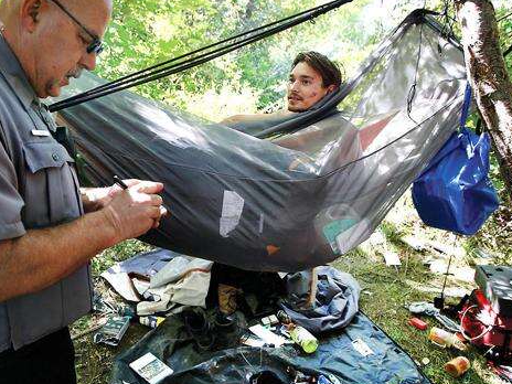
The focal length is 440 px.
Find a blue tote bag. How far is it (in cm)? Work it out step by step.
Pixel: (457, 182)
Opposite edges: (448, 231), (470, 86)
Size in the image = √((470 - 448)² + (231 - 86)²) = 147 px
True size ≈ 51.5 cm
Depth = focal length × true size / size in the image = 440 × 51.5 / 147 = 154.1 cm
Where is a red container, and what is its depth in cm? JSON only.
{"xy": [510, 331], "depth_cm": 211.1}
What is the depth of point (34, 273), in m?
0.832
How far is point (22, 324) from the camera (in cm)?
94.1
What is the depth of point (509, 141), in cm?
133.1
